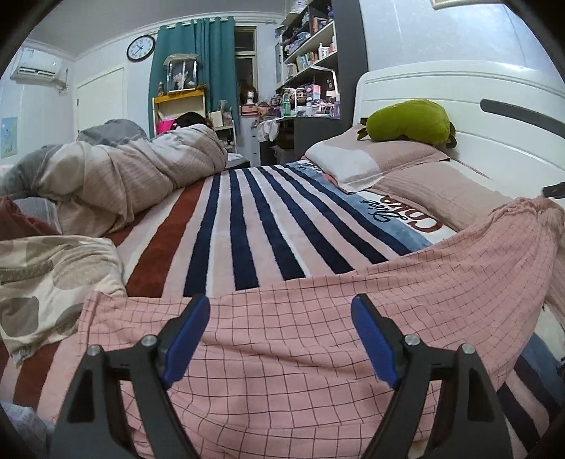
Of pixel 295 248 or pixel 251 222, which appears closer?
pixel 295 248

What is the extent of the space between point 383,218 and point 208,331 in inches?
17.01

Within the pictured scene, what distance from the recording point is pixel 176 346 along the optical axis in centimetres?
6.8

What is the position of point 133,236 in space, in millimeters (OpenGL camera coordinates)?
(-342, 4, -421)

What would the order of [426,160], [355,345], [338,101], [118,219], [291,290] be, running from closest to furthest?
[355,345], [291,290], [118,219], [426,160], [338,101]

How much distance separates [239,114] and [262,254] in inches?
101.87

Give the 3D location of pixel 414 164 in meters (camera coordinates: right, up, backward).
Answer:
(0.449, 0.247, -0.599)

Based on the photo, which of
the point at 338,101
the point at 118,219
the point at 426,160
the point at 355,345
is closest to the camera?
the point at 355,345

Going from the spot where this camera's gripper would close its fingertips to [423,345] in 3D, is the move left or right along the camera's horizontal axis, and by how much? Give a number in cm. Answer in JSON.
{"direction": "right", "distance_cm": 5.6}

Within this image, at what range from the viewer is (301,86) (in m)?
1.919

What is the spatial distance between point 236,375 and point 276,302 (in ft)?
0.328

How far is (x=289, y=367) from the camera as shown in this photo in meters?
0.156

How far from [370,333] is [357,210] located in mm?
468

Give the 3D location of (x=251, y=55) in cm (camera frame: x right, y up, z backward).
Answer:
(-39.3, 245.5, -212.8)

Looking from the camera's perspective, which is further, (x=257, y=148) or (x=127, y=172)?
(x=257, y=148)

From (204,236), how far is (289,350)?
0.317m

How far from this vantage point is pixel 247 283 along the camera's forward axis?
287mm

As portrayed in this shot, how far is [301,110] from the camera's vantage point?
128.1 cm

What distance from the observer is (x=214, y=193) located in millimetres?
700

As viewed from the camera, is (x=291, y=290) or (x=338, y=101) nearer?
(x=291, y=290)

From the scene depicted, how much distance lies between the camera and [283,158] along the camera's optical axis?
6.774ft

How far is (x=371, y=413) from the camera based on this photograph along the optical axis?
4.36 inches

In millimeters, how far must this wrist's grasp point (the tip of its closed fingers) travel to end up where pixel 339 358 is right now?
88

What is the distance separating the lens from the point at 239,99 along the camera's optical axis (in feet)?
7.517

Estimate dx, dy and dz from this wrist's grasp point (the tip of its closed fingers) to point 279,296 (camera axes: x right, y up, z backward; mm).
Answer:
(-1, -31, -111)

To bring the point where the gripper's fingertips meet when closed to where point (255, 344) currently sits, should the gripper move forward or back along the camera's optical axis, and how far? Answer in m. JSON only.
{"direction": "forward", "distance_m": 0.043}

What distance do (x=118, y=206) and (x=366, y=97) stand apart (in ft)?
4.585
